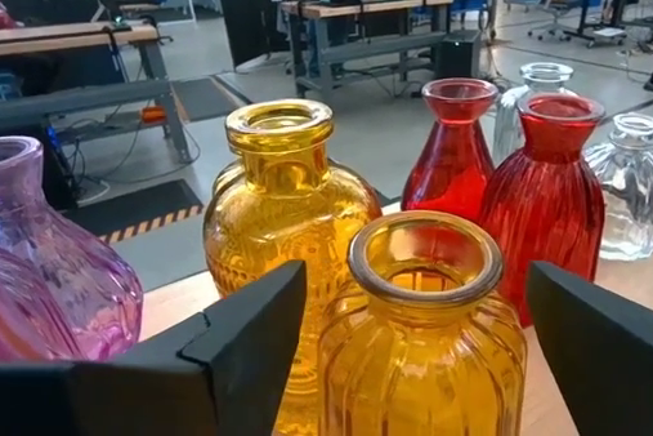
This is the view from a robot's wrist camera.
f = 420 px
After a left-right flip of the picture, where would the pink vase at (40, 275) sit relative to the yellow vase at (421, 327): right or left?
1: right 2: left
1
If the pink vase at (40, 275) were put where the yellow vase at (421, 327) is and the yellow vase at (421, 327) where the pink vase at (40, 275) is, would the yellow vase at (421, 327) be moving toward the camera?
1: no 2: yes
1
If the arm adds an item to the left end of the row formed by the yellow vase at (421, 327) and the pink vase at (40, 275), which one does it go next to, the pink vase at (40, 275) or the yellow vase at (421, 327)?
1: the pink vase 2: the yellow vase
1
